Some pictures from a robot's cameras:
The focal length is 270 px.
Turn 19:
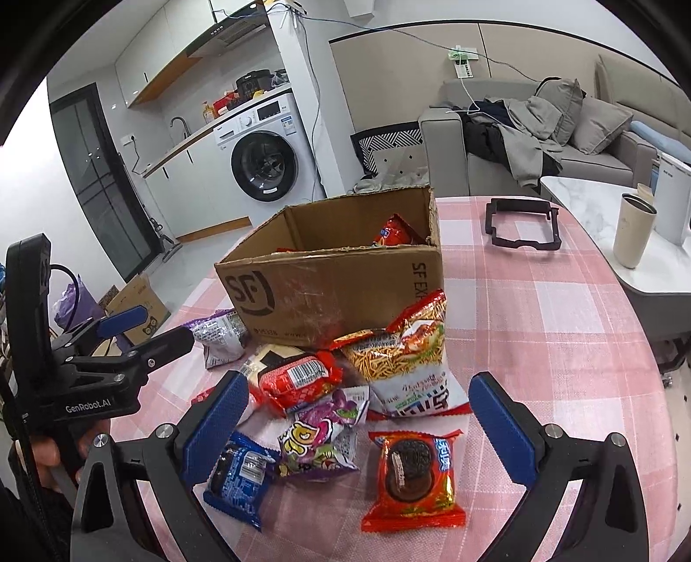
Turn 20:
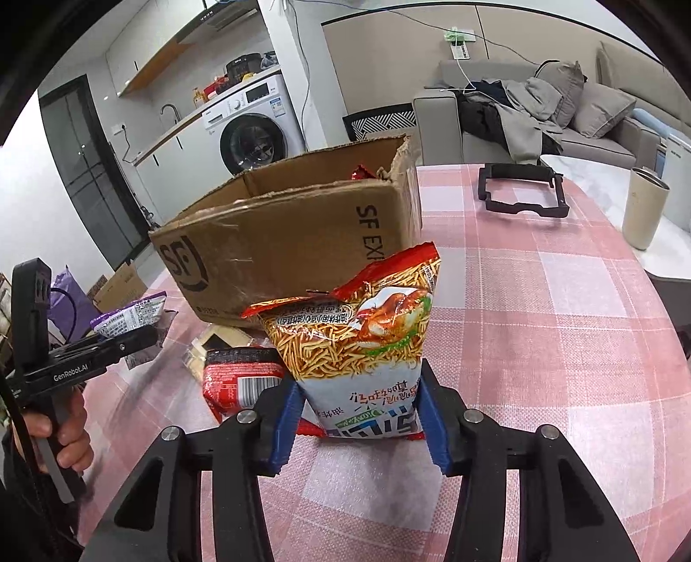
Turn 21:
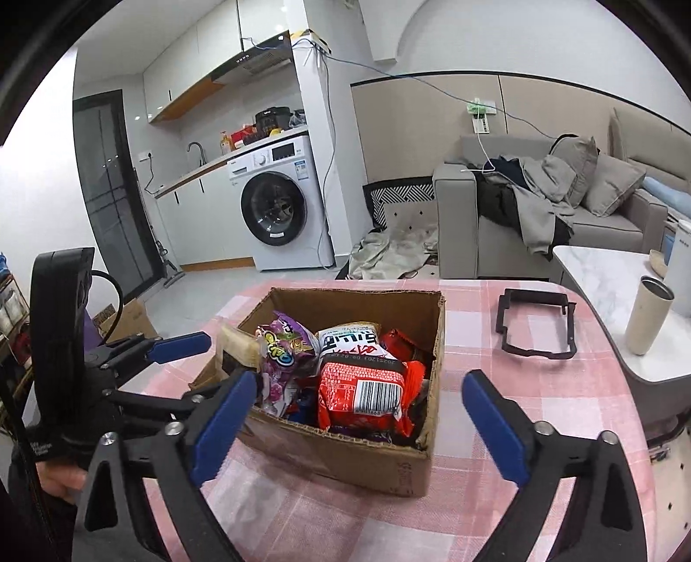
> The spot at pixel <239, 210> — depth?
Roughly 199 cm.
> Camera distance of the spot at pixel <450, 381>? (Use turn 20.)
It's roughly 16 cm from the lens.
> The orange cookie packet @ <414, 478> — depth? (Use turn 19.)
Close to 15 cm.
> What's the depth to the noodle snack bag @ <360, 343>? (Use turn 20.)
9 cm, roughly.
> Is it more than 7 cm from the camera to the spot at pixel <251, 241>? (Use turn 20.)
yes
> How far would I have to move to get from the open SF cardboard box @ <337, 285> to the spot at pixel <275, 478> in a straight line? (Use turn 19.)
Around 19 cm, point to point.
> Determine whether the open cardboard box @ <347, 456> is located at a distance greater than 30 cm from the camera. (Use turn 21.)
no
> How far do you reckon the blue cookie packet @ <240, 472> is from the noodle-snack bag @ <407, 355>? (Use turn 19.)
Best guess: 18 cm.
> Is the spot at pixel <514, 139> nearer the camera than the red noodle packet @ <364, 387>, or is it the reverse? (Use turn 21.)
The red noodle packet @ <364, 387> is closer.
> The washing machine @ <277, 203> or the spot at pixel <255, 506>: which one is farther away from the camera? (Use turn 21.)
The washing machine @ <277, 203> is the more distant one.
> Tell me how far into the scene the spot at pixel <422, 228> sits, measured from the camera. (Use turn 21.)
It's 208 cm away.
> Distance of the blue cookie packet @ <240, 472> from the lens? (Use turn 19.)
The depth is 17 cm.
